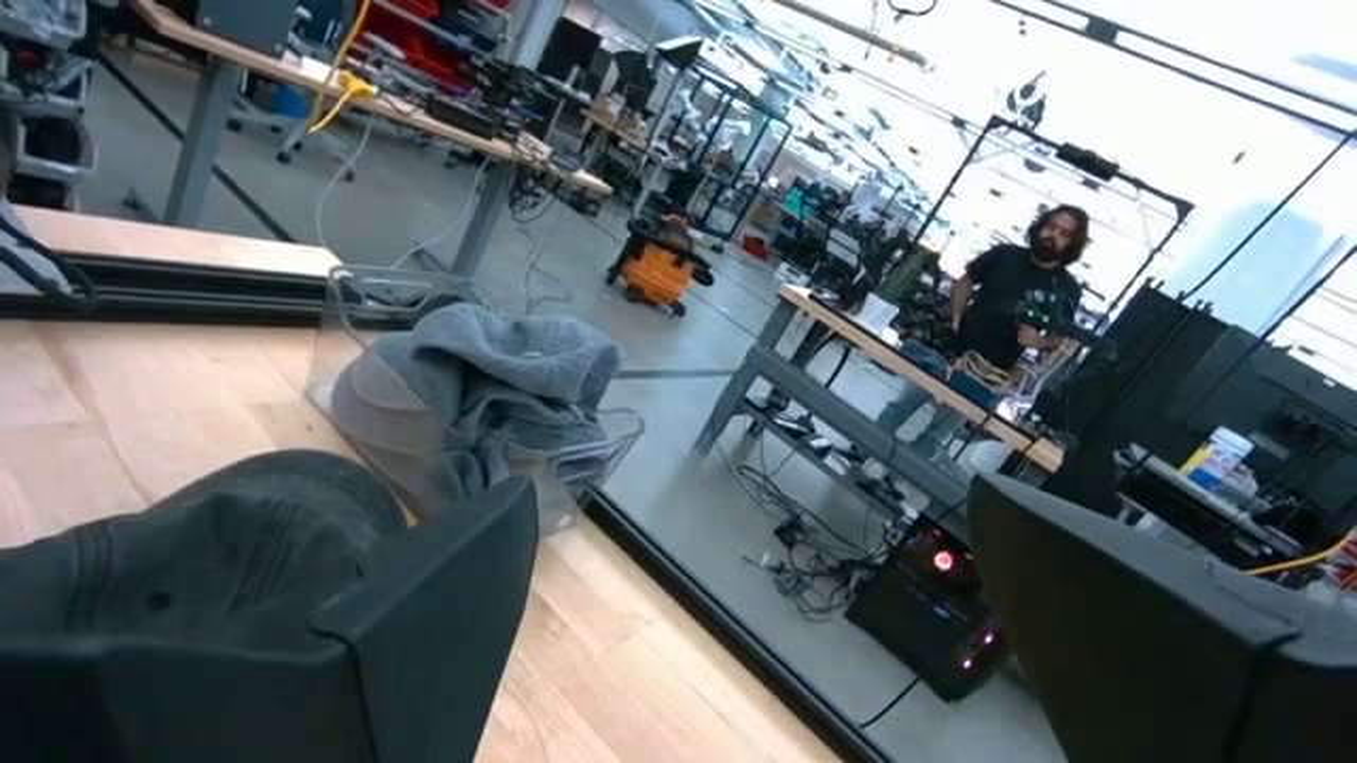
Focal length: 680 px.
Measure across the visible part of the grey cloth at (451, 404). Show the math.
Physical span: about 21.0 cm
Opposite edges: (358, 444), (608, 338)
Span in pixels = sqrt((608 - 358)^2 + (444 - 338)^2) = 272 px
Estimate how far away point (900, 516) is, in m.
2.775
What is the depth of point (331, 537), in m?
0.375
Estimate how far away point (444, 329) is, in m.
0.438
